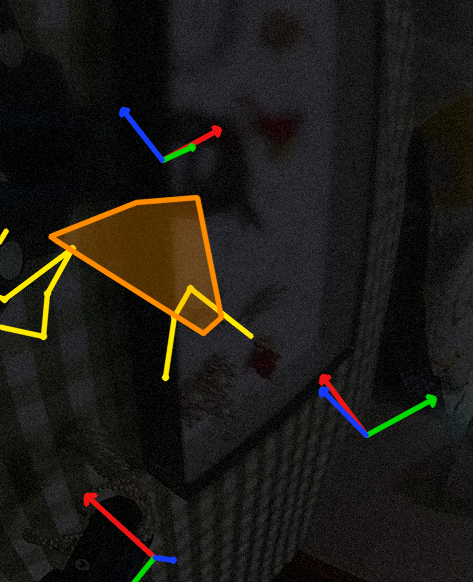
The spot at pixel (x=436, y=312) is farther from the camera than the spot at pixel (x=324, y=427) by 498mm.
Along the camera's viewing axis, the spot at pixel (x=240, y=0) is 214mm out.
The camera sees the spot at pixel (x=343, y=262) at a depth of 387mm.
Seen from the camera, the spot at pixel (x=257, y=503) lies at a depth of 457mm.
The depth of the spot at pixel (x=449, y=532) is 1468mm.
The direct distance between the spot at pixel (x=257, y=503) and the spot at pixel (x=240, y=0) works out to 436mm.
